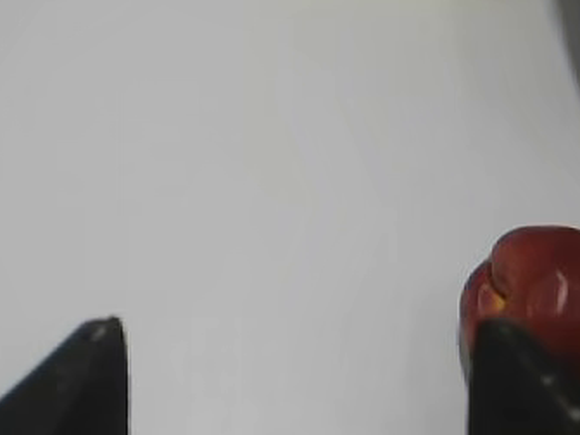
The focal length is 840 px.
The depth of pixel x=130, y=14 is 51.9cm.
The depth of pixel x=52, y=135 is 46.0cm.
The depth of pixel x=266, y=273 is 41.0cm.
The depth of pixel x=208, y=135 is 46.1cm.
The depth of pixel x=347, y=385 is 37.7cm.
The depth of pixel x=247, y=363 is 38.2cm.
